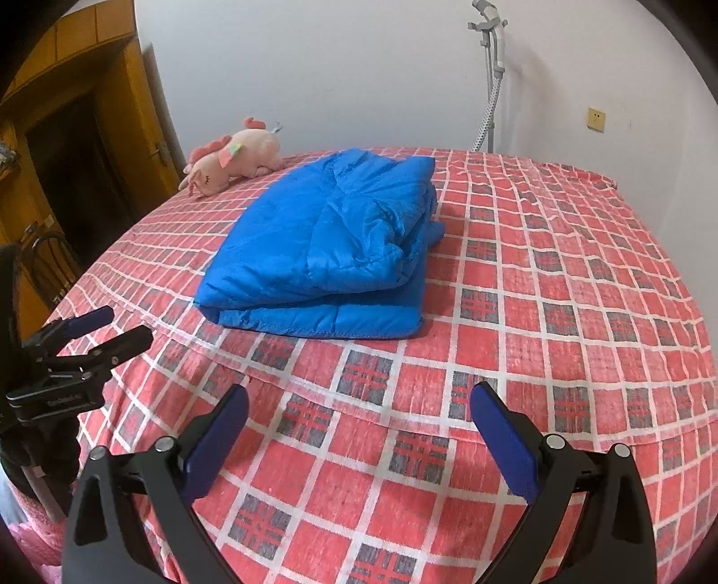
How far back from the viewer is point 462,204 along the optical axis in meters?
0.411

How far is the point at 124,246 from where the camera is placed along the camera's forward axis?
0.558m

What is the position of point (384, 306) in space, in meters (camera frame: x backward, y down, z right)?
(-0.231, 0.001, 0.022)

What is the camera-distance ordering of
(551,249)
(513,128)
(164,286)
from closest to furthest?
(551,249) < (164,286) < (513,128)

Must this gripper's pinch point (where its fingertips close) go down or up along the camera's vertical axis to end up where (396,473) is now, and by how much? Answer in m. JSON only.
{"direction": "down", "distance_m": 0.082}

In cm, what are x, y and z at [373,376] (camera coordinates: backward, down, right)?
(-22.7, 5.9, 1.2)

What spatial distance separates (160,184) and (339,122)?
138.6 cm

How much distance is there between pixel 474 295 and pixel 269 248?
0.684 ft

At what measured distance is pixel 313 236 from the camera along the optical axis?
219mm

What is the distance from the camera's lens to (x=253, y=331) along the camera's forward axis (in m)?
0.276

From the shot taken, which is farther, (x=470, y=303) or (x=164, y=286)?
(x=164, y=286)

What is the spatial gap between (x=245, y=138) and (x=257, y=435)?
74.6cm

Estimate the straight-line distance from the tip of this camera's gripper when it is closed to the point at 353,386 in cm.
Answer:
9.8

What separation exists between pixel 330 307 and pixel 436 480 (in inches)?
6.43

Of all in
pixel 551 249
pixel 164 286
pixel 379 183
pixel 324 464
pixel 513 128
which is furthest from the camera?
pixel 513 128

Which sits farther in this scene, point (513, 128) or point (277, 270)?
point (513, 128)

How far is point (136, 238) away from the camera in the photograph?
57.5cm

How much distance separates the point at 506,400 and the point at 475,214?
0.978 ft

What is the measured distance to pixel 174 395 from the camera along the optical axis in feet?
0.743

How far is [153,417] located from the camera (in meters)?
0.209

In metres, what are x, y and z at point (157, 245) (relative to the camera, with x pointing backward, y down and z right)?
(-0.494, -0.136, -0.458)

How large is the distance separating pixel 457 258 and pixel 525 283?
88mm

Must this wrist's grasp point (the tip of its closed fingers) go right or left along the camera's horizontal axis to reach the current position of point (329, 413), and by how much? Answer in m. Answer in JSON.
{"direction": "left", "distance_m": 0.024}

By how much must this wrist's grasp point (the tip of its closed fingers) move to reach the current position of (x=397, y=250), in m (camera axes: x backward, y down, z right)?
(-0.057, -0.074, 0.025)

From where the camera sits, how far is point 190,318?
0.994 ft

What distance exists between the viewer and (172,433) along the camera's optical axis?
0.646 ft

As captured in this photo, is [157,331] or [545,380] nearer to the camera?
[545,380]
